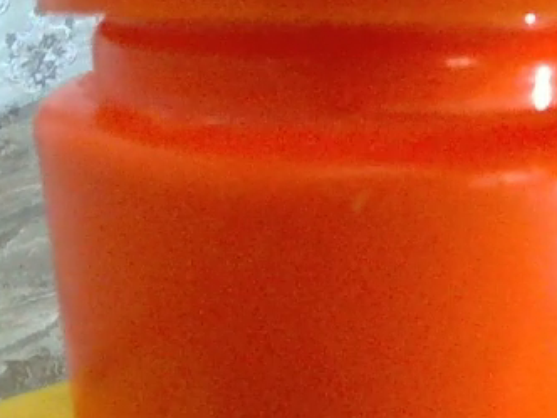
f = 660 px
(1) closer to camera: the surface at (x=5, y=32) or the pill bottle seen at (x=351, y=304)?
Solution: pill bottle seen at (x=351, y=304)
(2) What's the z-distance of the surface at (x=306, y=311) from the camera, in millimetres?
Solution: 47
(3) What's the range from the camera to the surface at (x=279, y=192), in millimetres?
Solution: 44
(4) From the surface at (x=353, y=128), how far is the pill bottle seen at (x=351, y=304), in millimetres?
Solution: 12
(5) Hey, which is nearer the camera, the surface at (x=52, y=408) or the surface at (x=83, y=329)?
Solution: surface at (x=83, y=329)
(6) Please determine how far apart the surface at (x=279, y=192) and the surface at (x=306, y=311) are. Measure in millimetres.
Solution: 9
(7) What's the distance to the surface at (x=353, y=128) from the camera position, in millimetres?
Solution: 46
